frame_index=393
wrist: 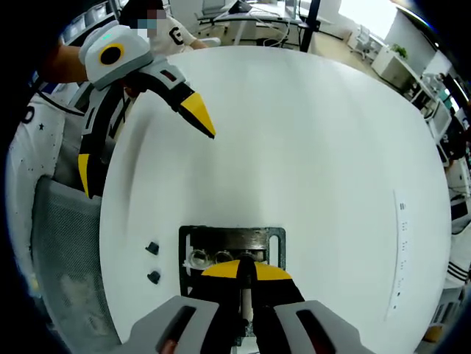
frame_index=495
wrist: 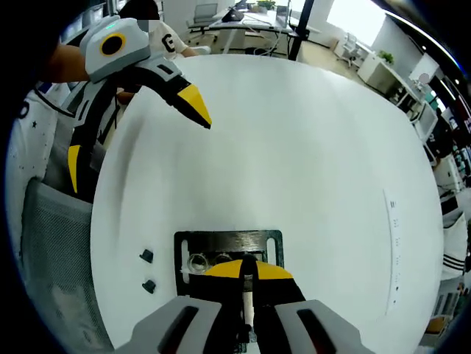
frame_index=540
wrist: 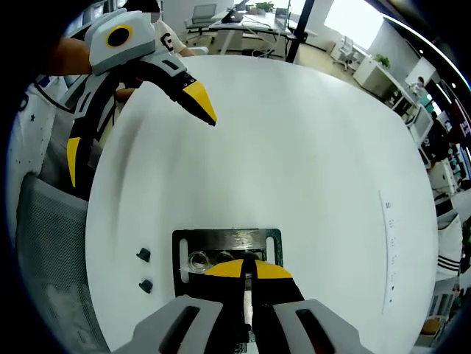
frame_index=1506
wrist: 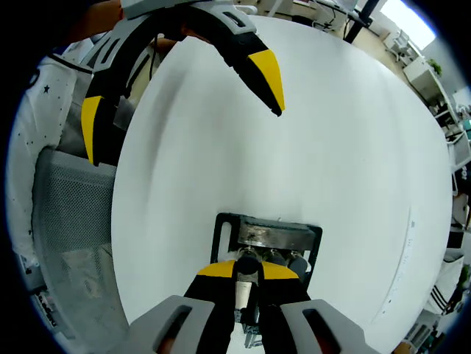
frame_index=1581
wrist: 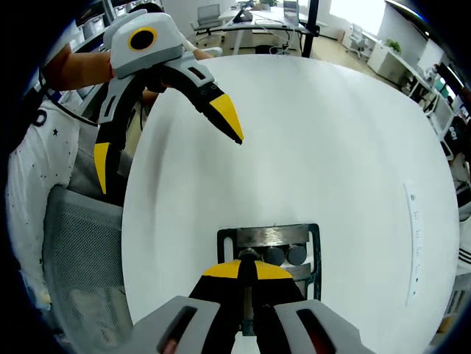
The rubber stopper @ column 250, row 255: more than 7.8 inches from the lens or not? Nope
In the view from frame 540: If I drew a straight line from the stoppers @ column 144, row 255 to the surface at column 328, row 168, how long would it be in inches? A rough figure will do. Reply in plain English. Roughly 12 inches.
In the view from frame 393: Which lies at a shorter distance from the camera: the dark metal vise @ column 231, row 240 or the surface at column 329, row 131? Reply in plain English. Should be the dark metal vise @ column 231, row 240.
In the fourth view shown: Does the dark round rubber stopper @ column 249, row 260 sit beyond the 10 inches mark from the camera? Nope
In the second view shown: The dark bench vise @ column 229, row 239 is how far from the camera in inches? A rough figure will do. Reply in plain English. The dark bench vise @ column 229, row 239 sits about 6 inches away.
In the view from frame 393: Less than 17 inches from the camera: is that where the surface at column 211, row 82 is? Yep
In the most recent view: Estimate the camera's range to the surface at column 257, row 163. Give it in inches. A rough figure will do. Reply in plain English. 9 inches, roughly.
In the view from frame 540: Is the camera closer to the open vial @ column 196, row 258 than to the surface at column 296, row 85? Yep
